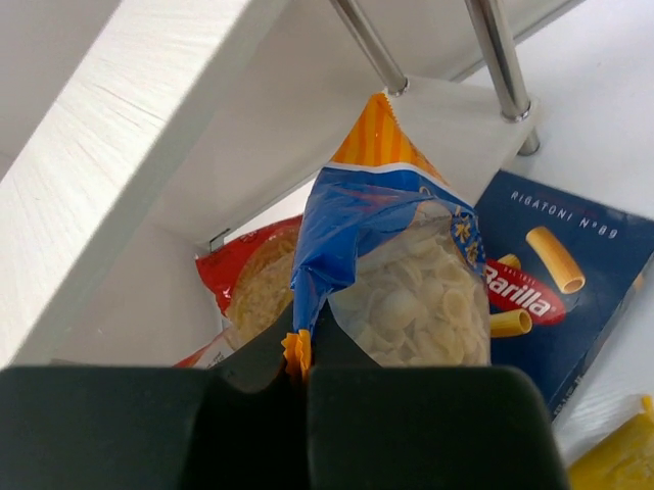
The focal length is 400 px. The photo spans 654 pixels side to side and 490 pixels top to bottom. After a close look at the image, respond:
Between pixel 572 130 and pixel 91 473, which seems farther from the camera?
pixel 572 130

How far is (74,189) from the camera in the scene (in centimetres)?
20.7

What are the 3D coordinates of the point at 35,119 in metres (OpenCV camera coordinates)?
(-0.348, -0.154, 0.473)

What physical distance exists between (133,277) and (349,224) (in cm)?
53.2

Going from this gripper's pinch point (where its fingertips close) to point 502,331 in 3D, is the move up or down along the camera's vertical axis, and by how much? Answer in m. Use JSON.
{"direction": "down", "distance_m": 0.052}

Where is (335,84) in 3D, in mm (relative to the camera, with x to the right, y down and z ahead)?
(12, -219, 533)

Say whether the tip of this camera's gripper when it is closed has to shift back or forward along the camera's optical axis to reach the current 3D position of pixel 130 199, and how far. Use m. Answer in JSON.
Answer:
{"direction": "forward", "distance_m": 0.030}

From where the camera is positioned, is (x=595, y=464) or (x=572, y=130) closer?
(x=595, y=464)

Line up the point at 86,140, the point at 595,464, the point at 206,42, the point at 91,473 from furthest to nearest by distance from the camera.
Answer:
the point at 595,464, the point at 86,140, the point at 206,42, the point at 91,473

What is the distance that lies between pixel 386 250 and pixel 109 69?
0.219 metres

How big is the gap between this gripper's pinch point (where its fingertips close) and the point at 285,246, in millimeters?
270

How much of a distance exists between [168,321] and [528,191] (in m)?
0.500

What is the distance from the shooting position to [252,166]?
0.619 metres

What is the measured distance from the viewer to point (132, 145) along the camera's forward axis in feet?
0.612

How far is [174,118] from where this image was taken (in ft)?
0.580

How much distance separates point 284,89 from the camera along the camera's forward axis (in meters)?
0.524

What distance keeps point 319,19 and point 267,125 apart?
15.6 centimetres

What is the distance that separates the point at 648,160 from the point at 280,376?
45.5cm

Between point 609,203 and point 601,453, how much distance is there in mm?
226

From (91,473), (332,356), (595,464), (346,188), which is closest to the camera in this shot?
(91,473)

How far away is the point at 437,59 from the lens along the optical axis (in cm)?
54.3

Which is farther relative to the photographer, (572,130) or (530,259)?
(572,130)

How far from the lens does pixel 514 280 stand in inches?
13.23

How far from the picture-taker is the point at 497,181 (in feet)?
1.236

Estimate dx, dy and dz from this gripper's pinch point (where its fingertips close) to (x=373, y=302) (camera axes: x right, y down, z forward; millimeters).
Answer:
(24, 4, 6)

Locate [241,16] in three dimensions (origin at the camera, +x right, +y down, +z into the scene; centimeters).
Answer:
(-3.8, -10.2, 17.5)

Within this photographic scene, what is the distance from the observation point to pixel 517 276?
33.5cm
